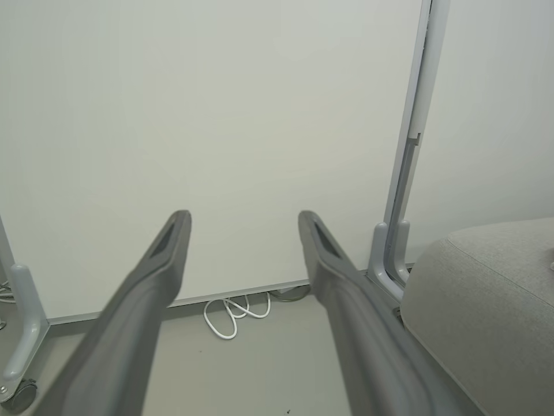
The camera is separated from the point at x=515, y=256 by 50.2 centimeters.
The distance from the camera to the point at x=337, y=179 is 76.5 centimeters.
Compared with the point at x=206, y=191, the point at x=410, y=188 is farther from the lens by 18.8 centimeters.
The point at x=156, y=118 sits 56.9 centimeters from the camera.
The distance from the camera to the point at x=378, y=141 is 75.9 centimeters.
